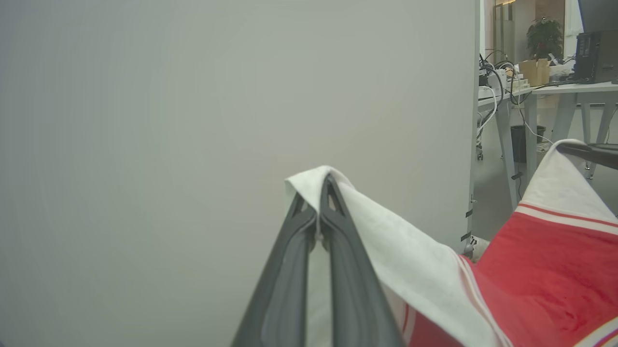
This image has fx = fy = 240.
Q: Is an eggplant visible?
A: Nope
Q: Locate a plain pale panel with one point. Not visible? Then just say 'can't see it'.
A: (x=192, y=120)
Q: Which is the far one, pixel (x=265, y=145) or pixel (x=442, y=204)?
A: Pixel (x=442, y=204)
